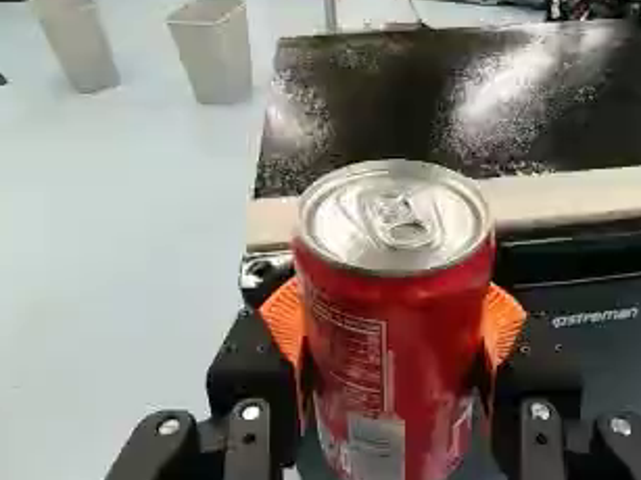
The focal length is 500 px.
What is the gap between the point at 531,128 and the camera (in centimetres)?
42.3

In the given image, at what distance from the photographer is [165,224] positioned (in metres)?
1.70

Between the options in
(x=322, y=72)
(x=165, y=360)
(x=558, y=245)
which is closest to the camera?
(x=558, y=245)

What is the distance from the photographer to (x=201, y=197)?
178.4cm

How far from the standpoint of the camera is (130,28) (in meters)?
3.17

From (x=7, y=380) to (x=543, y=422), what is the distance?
56.94 inches

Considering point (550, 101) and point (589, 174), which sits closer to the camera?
point (589, 174)

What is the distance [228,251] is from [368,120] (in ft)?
3.79

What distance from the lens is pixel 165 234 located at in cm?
166.0

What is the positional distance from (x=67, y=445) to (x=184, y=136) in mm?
1272

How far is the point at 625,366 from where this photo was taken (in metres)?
0.38

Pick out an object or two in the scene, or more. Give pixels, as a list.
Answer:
- can (395, 355)

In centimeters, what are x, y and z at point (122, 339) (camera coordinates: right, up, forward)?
(-48.6, -24.5, 136.4)

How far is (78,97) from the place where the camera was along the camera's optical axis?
2471 mm

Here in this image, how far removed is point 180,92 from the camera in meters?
2.43

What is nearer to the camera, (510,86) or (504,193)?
(504,193)

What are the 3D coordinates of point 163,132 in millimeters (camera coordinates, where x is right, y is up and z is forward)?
(-629, 447, 2151)

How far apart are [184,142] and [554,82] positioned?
177.9 cm
